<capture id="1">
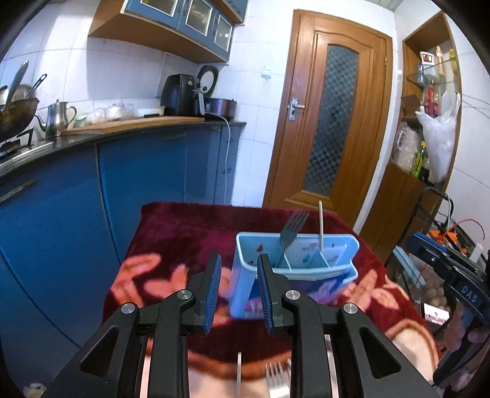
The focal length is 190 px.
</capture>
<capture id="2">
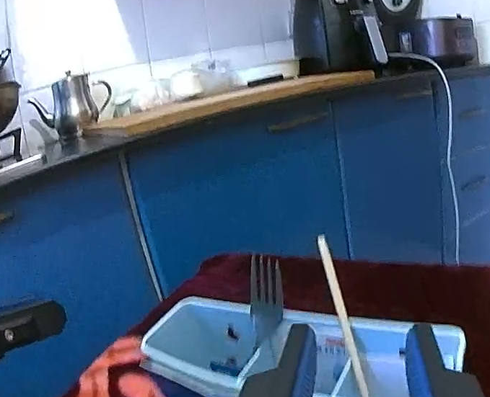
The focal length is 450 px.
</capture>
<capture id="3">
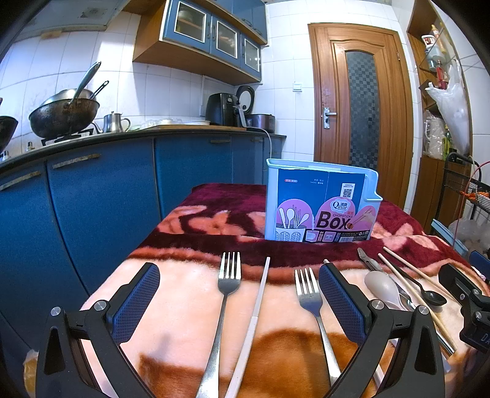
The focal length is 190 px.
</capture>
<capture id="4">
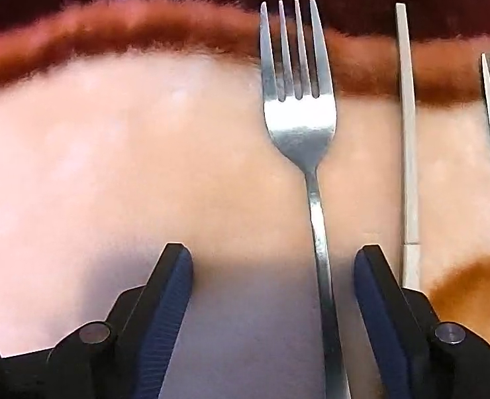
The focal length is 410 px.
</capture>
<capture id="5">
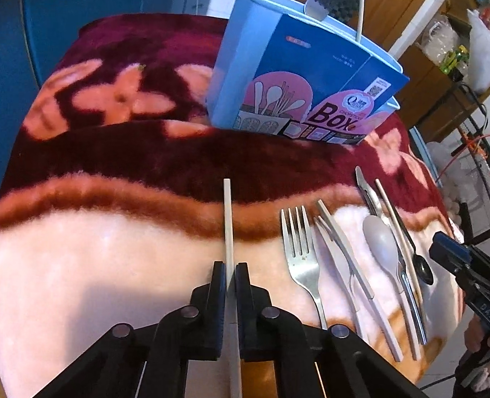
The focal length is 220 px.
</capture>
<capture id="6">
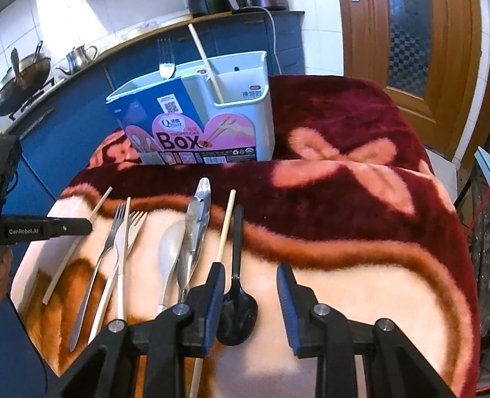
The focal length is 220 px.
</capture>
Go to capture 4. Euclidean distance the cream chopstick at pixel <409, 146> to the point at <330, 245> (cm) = 4.1
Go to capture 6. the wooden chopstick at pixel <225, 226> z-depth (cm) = 17.8
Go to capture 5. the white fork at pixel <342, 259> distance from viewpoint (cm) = 14.5
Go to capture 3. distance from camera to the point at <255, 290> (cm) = 17.8
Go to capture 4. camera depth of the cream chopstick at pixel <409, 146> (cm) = 12.4
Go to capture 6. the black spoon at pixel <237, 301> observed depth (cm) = 12.6
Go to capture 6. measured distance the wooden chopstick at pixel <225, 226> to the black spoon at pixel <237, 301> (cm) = 6.8
